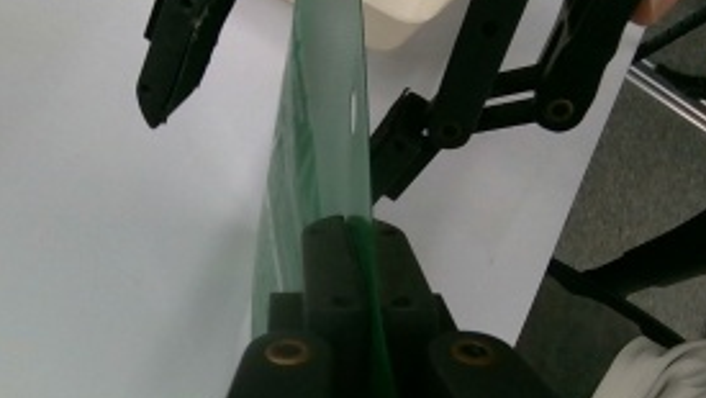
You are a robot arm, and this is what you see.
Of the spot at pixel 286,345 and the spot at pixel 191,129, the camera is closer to the spot at pixel 286,345.
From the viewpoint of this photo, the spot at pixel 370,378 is 81 mm away.
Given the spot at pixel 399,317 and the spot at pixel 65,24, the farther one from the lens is the spot at pixel 65,24.
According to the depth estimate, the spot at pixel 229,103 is 329 mm from the camera.
